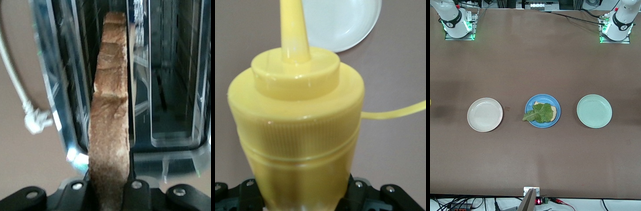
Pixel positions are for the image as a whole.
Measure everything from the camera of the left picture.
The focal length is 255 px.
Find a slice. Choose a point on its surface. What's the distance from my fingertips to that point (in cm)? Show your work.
Where the fingertips would meet: pixel (113, 166), depth: about 16.4 cm
Slice: pixel (111, 100), depth: about 13.5 cm
Forward = object depth - fingertip depth = 13.5 - 16.4 = -2.9 cm
Right of the fingertips: about 0.1 cm
Down from the fingertips: about -4.6 cm
Straight-line distance = sqrt(forward^2 + right^2 + down^2) = sqrt((-2.9)^2 + 0.1^2 + (-4.6)^2) = 5.4 cm
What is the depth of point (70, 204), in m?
0.102
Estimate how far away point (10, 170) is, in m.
0.498
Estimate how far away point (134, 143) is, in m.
0.227
